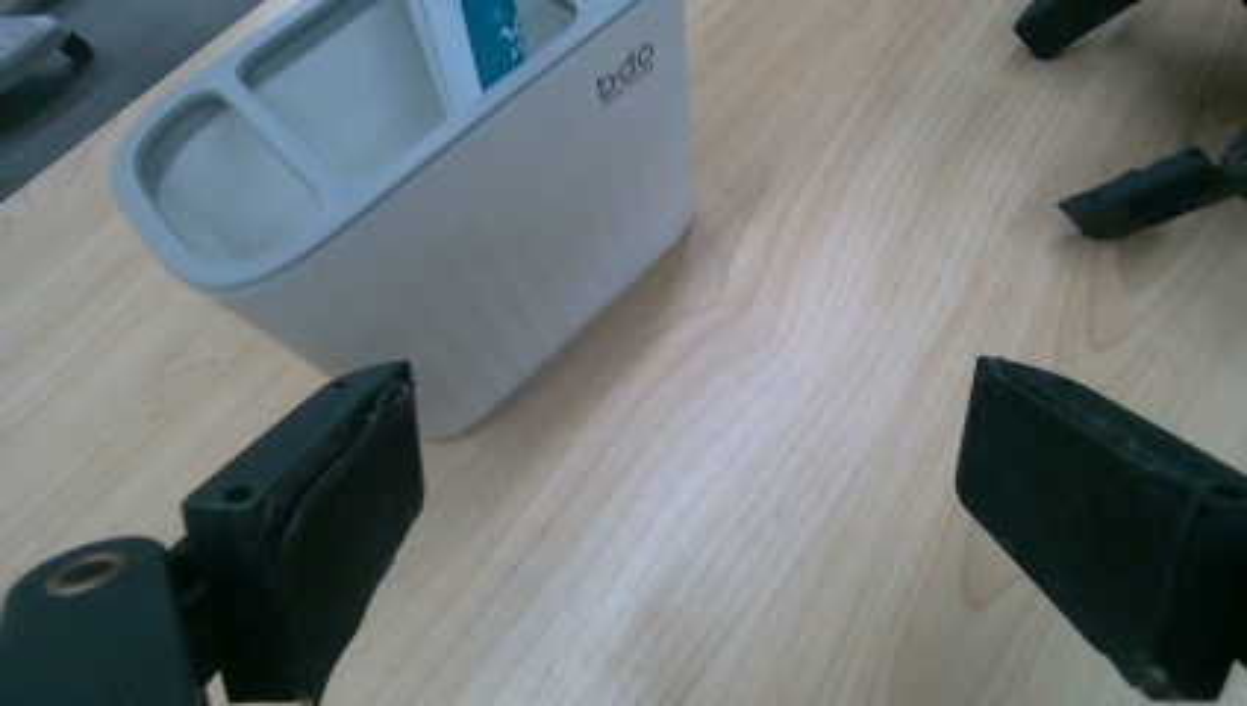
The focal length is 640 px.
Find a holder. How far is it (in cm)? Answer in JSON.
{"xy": [442, 189], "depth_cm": 14.7}
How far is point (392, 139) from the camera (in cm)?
20.8
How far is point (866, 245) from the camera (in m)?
0.242
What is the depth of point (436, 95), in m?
0.206
